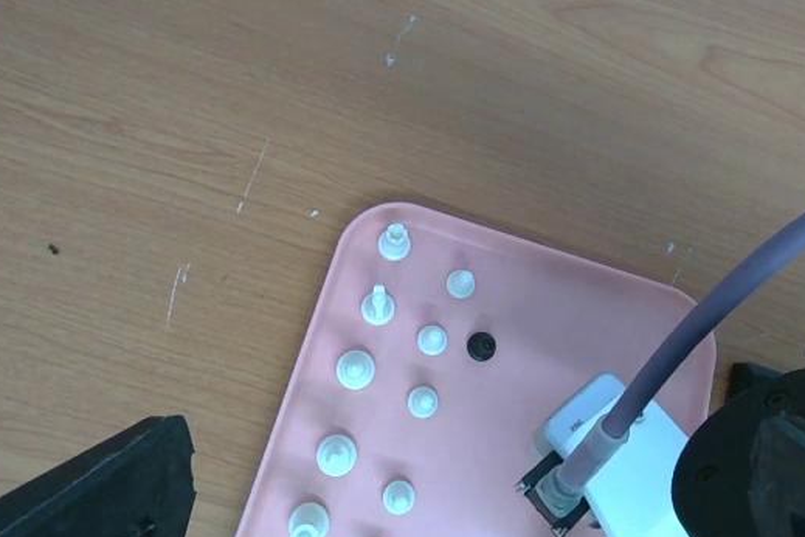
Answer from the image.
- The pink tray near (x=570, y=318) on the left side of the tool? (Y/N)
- N.
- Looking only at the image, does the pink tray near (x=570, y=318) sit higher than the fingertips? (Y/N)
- Y.
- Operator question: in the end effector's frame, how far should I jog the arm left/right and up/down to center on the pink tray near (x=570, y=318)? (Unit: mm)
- Right: 55 millimeters and down: 116 millimeters.
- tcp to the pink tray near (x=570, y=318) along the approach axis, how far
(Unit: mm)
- 221 millimeters.
